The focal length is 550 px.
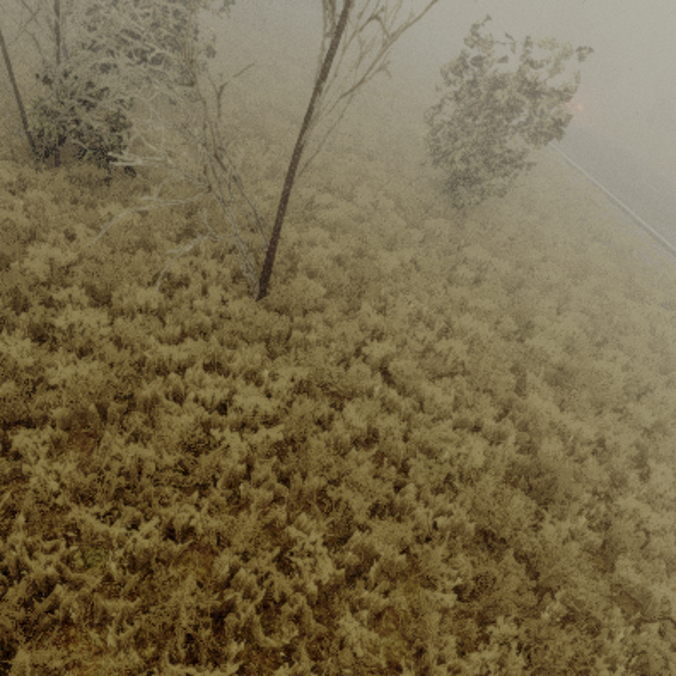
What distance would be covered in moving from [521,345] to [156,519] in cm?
736

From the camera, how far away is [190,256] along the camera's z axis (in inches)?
365

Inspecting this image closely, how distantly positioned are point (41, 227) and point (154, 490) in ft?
17.9

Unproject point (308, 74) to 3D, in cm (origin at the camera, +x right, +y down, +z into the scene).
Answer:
(-127, -1138, 2293)

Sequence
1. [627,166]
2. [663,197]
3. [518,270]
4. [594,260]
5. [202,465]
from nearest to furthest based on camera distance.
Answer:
[202,465] → [518,270] → [594,260] → [663,197] → [627,166]

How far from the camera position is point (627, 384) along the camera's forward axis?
10.4 meters

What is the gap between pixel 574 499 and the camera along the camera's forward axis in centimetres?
760

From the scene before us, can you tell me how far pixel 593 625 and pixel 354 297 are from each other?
6022 mm

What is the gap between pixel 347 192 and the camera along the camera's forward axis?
14.1 meters

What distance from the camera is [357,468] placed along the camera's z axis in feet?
20.8

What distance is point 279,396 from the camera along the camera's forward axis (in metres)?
7.63

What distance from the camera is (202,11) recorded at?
28.5m

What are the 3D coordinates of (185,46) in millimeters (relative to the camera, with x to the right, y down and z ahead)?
(-1856, -3553, 6484)

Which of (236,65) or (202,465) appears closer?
(202,465)

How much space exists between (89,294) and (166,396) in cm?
250

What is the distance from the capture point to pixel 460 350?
29.8ft

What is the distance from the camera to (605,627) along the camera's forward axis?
6230 mm

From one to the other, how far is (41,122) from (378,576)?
9.83 metres

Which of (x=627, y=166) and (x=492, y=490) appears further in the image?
(x=627, y=166)

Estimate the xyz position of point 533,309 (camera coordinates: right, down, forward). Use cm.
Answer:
(403, -60, 1119)

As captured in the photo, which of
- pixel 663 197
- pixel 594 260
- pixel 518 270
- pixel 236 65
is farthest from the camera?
pixel 663 197

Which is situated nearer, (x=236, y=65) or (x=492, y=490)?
(x=492, y=490)
